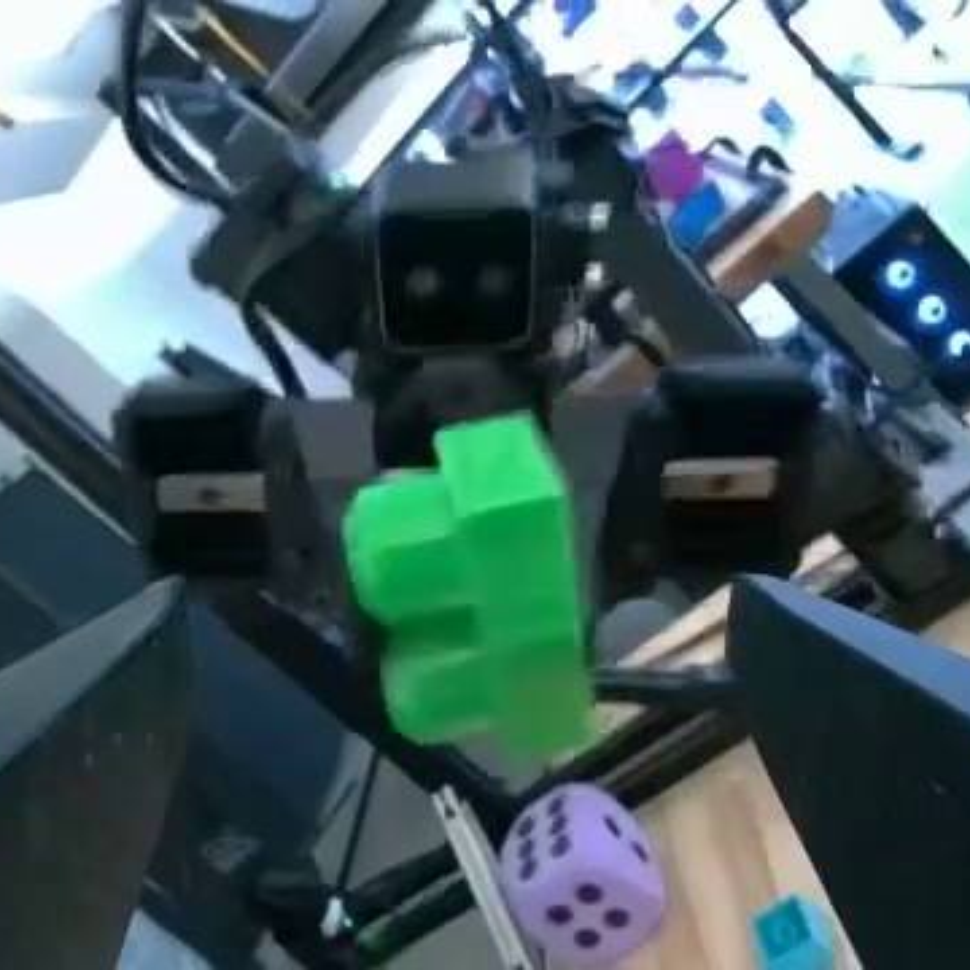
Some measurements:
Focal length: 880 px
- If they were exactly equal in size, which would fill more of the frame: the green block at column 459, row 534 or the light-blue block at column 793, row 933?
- The green block.
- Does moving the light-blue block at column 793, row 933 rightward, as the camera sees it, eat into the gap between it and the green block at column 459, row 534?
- No.
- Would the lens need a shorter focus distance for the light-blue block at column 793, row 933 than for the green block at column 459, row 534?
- No.
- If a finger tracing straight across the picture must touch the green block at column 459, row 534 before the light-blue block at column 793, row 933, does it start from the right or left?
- Left.
